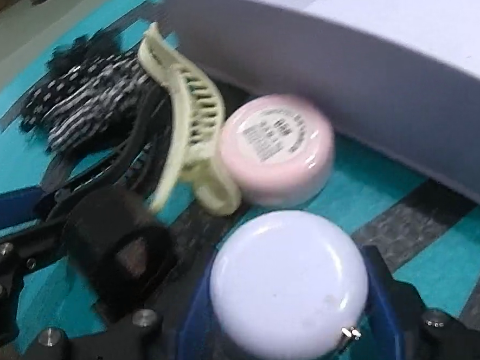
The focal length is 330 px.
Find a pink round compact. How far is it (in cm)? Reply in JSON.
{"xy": [277, 145], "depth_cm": 13.5}
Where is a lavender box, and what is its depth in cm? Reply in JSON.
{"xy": [442, 42], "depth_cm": 18.8}
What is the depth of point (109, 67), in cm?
17.1
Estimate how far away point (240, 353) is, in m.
0.11
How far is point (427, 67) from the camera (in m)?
0.10
